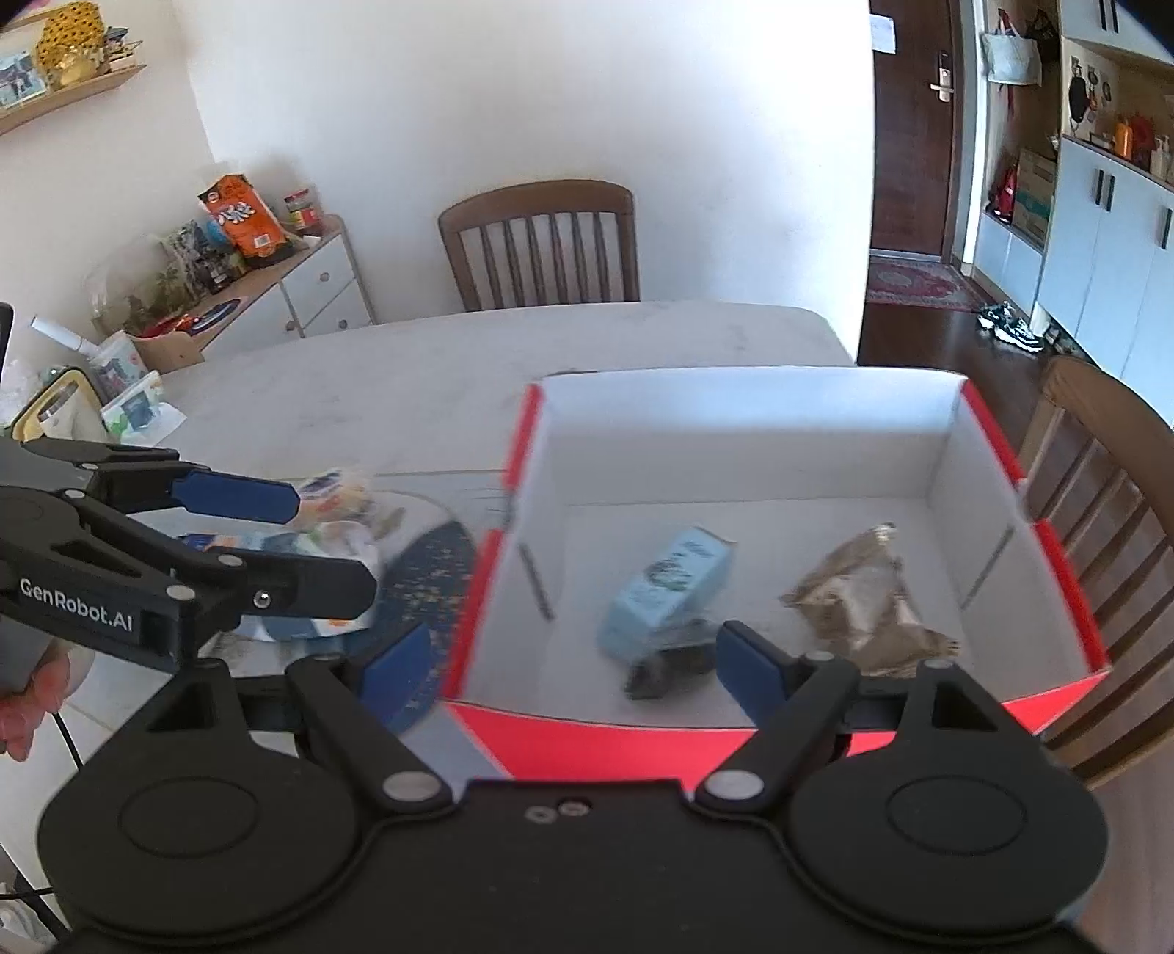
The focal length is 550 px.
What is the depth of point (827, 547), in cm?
33.2
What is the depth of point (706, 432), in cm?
33.4
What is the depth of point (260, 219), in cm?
96.3
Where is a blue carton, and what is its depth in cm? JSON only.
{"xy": [674, 588], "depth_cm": 29.3}
